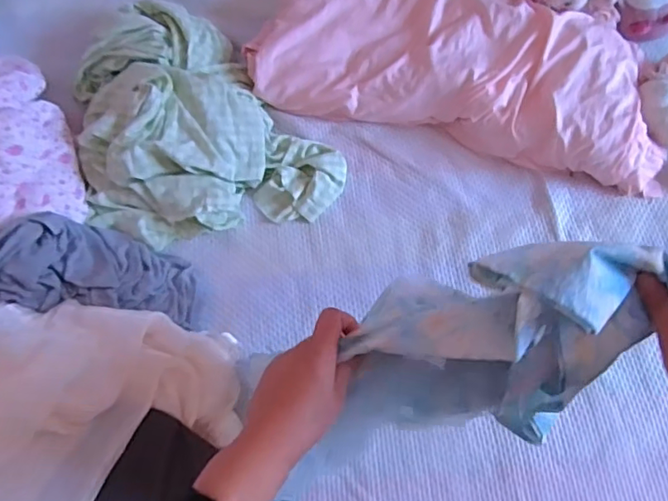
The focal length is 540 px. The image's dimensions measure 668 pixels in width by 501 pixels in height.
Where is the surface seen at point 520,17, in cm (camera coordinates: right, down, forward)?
(36.5, -45.6, 98.5)

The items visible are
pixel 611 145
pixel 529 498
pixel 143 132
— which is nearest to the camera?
pixel 529 498

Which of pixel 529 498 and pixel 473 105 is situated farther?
pixel 473 105

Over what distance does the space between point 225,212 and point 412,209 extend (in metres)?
0.340

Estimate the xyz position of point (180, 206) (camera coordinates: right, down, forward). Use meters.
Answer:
(-0.262, -0.083, 1.017)

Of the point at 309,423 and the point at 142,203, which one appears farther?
the point at 142,203

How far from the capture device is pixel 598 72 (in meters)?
0.937

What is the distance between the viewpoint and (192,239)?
1.065 meters

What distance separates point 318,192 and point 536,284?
682mm

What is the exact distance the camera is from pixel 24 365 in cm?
85.7

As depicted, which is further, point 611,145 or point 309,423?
point 611,145

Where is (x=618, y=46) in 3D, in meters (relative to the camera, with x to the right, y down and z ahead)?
(0.560, -0.401, 0.964)

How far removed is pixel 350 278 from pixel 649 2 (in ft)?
2.720

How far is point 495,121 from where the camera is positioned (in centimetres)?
98.0

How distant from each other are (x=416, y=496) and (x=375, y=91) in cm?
70.3

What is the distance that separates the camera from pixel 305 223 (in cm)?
103.7

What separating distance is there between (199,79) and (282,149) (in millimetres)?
194

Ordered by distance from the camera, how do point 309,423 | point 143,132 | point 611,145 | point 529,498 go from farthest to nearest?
point 143,132 → point 611,145 → point 529,498 → point 309,423

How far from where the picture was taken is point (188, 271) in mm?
1020

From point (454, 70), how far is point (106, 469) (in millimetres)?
856

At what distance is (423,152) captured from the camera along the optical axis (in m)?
1.060

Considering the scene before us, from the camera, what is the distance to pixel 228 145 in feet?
3.325

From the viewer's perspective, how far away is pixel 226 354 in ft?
3.132
